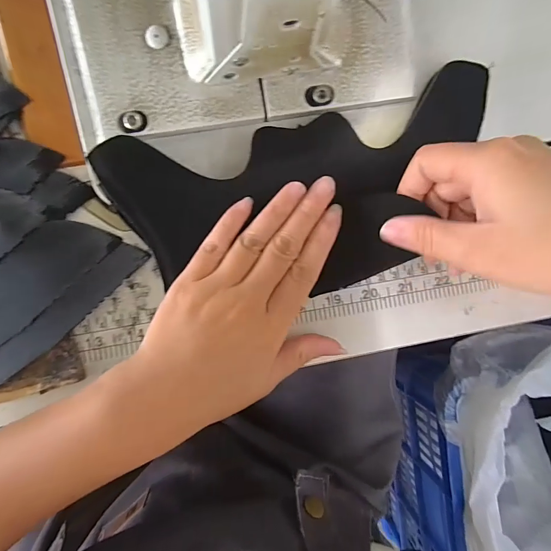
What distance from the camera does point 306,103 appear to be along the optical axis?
8.33 inches

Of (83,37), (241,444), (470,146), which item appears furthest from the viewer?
(241,444)

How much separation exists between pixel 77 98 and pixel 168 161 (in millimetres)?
65

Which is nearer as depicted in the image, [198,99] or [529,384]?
[198,99]

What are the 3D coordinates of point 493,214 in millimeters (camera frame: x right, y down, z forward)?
(96, -27, 152)

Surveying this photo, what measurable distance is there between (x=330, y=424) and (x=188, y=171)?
0.926 ft

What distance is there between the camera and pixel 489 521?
1.186 feet

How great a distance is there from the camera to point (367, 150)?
0.216m

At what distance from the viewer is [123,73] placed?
0.649 ft

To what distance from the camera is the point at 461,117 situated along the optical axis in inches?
8.79

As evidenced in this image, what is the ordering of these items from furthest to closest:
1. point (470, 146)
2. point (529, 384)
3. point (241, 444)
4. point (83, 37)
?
point (529, 384) → point (241, 444) → point (83, 37) → point (470, 146)

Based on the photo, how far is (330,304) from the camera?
8.91 inches

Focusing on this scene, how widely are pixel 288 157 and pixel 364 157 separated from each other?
4.8cm

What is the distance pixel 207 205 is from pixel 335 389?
0.242 metres

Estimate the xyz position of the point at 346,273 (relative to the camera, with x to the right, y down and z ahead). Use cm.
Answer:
(4.7, -0.1, 22.6)

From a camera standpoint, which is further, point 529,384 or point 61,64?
point 529,384

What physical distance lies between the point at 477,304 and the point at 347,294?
0.089 m

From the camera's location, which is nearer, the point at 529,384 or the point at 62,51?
the point at 62,51

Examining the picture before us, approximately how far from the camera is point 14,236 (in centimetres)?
20.4

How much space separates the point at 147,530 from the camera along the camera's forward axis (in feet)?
0.825

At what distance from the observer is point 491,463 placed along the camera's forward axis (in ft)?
1.259

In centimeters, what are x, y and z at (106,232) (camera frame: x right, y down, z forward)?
(-10.5, -2.7, 21.5)
